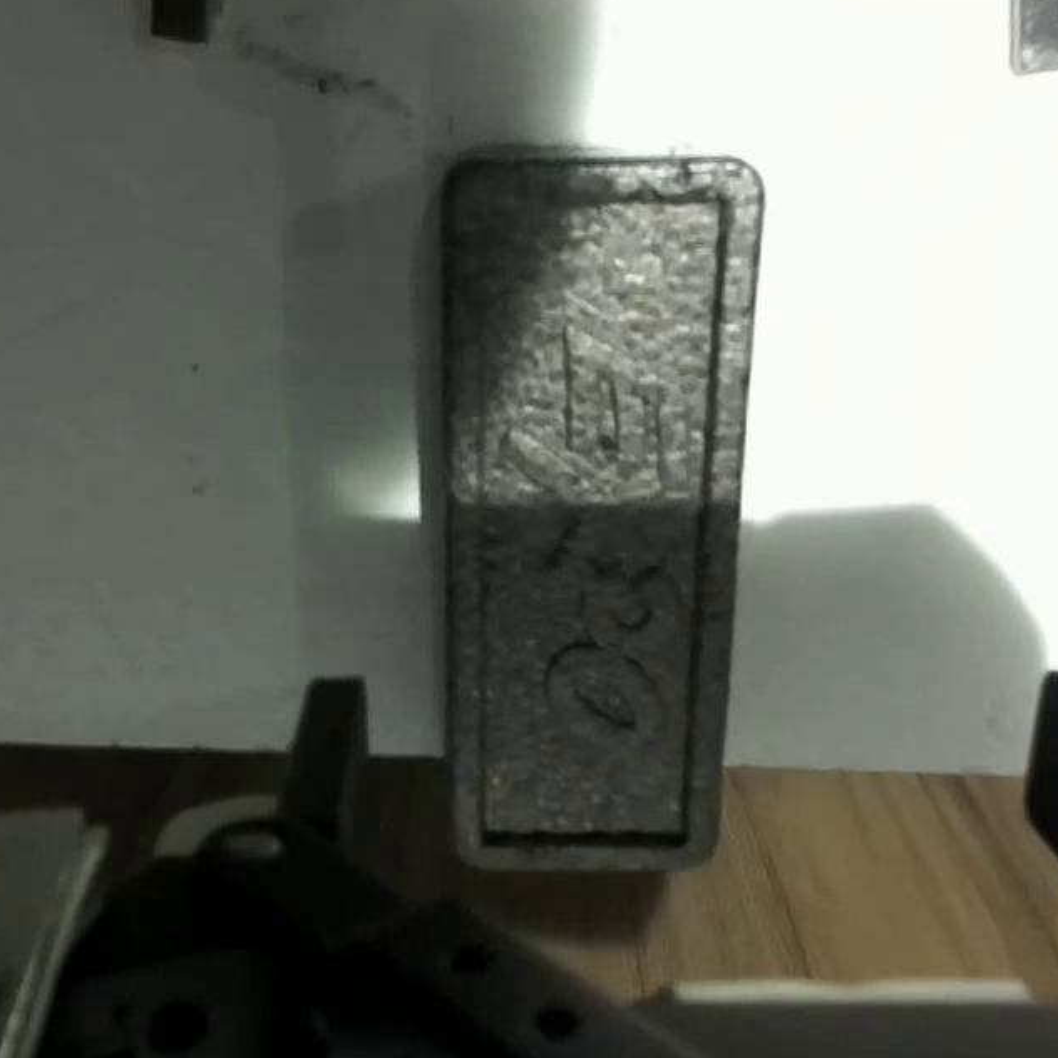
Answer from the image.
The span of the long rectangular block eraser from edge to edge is 2.0 inches.
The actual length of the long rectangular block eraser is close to 4.9 inches.
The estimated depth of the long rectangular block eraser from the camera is 8.2 inches.
